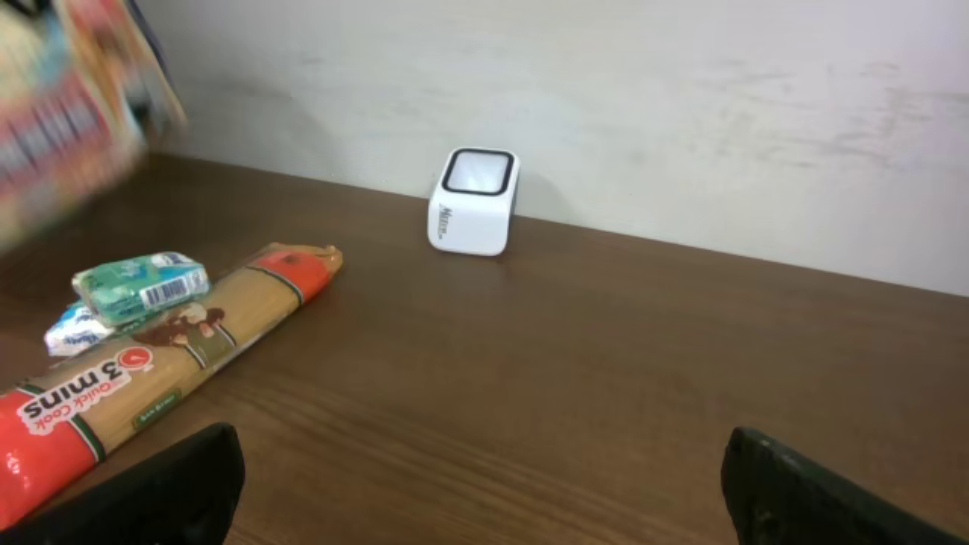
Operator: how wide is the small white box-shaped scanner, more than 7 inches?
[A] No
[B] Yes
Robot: [A] No
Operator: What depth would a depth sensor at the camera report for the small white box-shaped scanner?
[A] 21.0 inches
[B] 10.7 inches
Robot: [A] 21.0 inches
